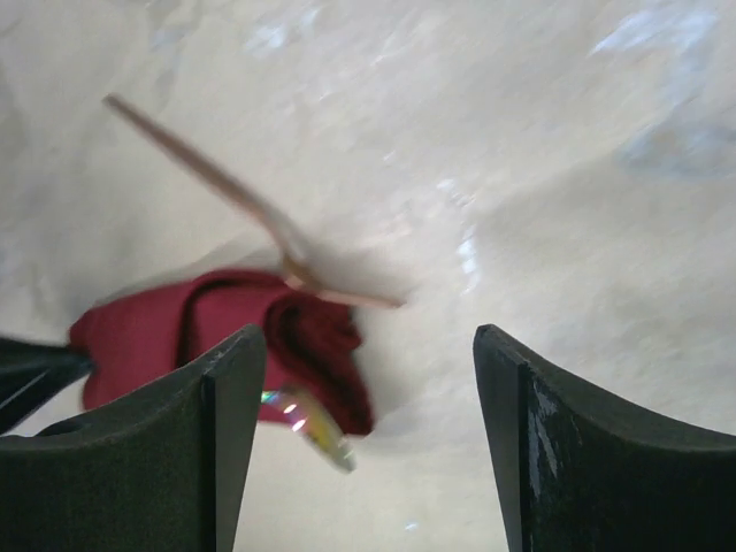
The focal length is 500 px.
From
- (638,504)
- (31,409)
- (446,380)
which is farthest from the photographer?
(31,409)

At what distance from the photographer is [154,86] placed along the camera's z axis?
0.276m

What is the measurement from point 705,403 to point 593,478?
0.140 m

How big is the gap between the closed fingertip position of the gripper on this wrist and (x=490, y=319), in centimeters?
8.0

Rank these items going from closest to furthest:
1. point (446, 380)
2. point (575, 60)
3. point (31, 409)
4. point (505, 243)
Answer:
point (575, 60), point (505, 243), point (446, 380), point (31, 409)

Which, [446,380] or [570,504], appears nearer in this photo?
[570,504]

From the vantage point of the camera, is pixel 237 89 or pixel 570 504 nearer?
pixel 570 504

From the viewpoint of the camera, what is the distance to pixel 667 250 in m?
0.168

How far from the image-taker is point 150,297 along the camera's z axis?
312 millimetres

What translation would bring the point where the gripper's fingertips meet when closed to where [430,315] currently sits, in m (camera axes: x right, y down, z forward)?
(0.028, 0.000, 0.077)

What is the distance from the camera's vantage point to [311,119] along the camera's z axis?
0.228 meters

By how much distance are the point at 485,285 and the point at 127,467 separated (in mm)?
164

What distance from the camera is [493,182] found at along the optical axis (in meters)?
0.193

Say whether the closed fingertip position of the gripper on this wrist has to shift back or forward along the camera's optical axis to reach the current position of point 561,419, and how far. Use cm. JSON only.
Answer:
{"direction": "back", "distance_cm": 6.8}

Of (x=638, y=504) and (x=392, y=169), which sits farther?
(x=392, y=169)

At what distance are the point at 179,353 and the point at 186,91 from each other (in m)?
0.145

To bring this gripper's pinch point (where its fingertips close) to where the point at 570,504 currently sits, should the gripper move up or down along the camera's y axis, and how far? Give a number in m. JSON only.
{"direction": "down", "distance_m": 0.018}

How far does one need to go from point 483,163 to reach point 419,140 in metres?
0.029

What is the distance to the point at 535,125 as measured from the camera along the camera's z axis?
0.179 metres

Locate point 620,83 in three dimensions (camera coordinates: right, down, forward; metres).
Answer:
(0.082, -0.063, 0.161)

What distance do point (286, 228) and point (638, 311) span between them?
0.164 m

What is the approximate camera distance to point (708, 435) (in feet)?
0.225

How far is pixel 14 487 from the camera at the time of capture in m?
0.049

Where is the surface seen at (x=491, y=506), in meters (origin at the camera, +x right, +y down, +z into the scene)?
(0.060, 0.112, 0.240)

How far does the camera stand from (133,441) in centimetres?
6.9

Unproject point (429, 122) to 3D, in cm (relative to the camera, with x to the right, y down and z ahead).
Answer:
(2.5, -6.1, 20.0)

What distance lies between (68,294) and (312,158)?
275mm
